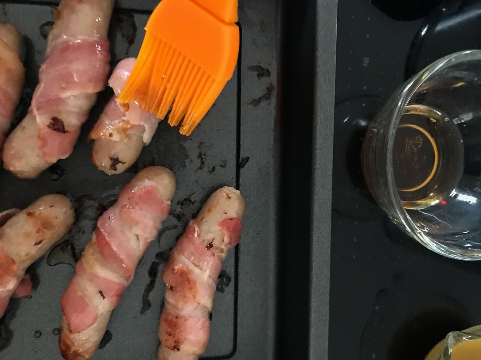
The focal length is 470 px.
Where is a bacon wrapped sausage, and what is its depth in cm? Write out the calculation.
Position in the image: (121, 127)
Edges: (115, 172), (131, 57)
Size in the image = sqrt((131 - 115)**2 + (172 - 57)**2) = 116 px
Real size ~ 5.8 cm
Distance = focal length * real size / size in the image = 470 * 5.8 / 116 = 23.5 cm
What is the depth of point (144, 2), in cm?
24.6
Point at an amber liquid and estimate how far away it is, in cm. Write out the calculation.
Position in the image: (426, 156)
Edges: (424, 207), (428, 106)
Size in the image = sqrt((428 - 424)**2 + (207 - 106)**2) = 101 px
Real size ~ 5.2 cm
Distance = focal length * real size / size in the image = 470 * 5.2 / 101 = 24.2 cm
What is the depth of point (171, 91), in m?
0.224
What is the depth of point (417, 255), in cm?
26.3
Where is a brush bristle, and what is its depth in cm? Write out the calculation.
Position in the image: (170, 85)
Edges: (137, 60), (207, 111)
Size in the image = sqrt((207 - 137)**2 + (111 - 60)**2) = 87 px
Real size ~ 4.1 cm
Distance = focal length * real size / size in the image = 470 * 4.1 / 87 = 22.1 cm
